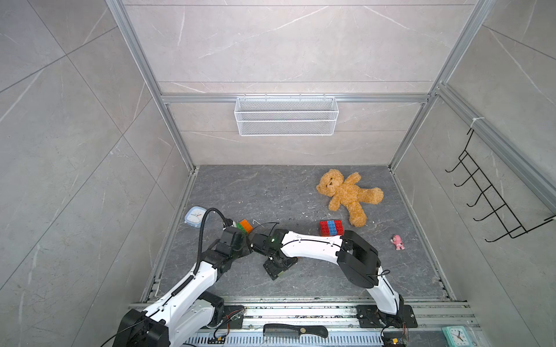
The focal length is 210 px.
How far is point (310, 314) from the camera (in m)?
0.77
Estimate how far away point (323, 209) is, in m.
1.04
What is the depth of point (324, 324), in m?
0.74
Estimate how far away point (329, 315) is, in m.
0.77
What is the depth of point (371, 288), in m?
0.52
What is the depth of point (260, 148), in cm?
116.4
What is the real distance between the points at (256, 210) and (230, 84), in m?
0.58
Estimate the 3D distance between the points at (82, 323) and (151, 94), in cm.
83.2
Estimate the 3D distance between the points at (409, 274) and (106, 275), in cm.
109.3
